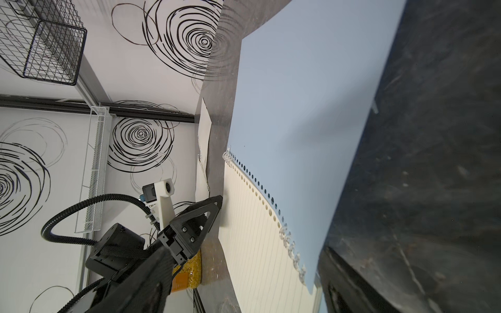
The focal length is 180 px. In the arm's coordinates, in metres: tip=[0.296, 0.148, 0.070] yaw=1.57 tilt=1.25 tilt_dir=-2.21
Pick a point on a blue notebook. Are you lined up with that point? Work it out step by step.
Blue notebook: at (314, 56)
Spot straight below the gripper: (333, 241)
Gap right in the image ~ -0.001 m
Gap up in the image ~ 0.126 m
Image right, in the arm's axes = (cos(yaw), sin(yaw)) = (cos(1.57), sin(1.57)) = (0.001, 1.000)
Image up, in the arm's axes = (-sin(yaw), cos(yaw)) = (-1.000, 0.001)
Move = gap right * image right + gap up * image up = -0.001 * (0.001, 1.000) + 0.126 * (-1.000, 0.001) = (-0.126, -0.001) m
Target = tip + move = (0.296, 0.148) + (-0.126, -0.001) = (0.170, 0.147) m
Distance to move = sqrt((-0.126)**2 + (-0.001)**2) = 0.126 m
Lined up (within 0.02 m)? 0.126 >= 0.02, so no
